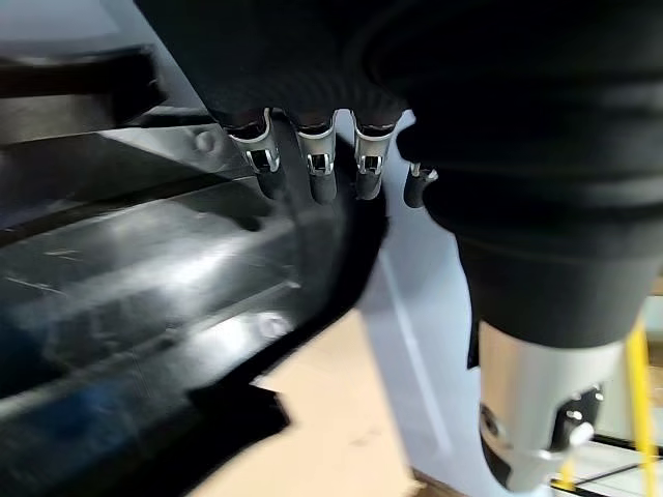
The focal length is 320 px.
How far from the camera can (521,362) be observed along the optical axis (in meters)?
0.070

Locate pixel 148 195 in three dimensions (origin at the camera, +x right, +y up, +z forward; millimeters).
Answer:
(-76, 29, 131)

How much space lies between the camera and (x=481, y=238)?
60 millimetres

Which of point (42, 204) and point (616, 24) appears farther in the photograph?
point (42, 204)

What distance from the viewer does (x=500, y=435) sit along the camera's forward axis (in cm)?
8.4

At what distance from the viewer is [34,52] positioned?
0.365ft

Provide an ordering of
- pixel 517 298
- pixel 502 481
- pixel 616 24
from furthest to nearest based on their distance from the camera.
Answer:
pixel 502 481 → pixel 517 298 → pixel 616 24

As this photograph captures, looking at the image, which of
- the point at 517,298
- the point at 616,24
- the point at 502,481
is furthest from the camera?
the point at 502,481

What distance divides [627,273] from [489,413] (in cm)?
5.0

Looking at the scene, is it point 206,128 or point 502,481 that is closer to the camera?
point 502,481

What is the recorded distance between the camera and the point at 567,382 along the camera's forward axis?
68 millimetres

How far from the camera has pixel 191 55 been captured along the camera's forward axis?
0.067m

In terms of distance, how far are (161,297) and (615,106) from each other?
0.148m

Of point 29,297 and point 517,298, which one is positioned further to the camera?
point 29,297

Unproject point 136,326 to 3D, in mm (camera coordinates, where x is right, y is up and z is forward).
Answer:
(-82, -24, 131)

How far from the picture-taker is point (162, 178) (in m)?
0.133

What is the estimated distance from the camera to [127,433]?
13.2 cm

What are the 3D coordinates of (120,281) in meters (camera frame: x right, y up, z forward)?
(-0.085, -0.005, 0.127)

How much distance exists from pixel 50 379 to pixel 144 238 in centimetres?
6.0

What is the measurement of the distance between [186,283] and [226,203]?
0.130ft

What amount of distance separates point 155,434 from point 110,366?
36mm

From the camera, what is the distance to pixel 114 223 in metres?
0.124

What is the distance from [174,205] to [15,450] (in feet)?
0.342
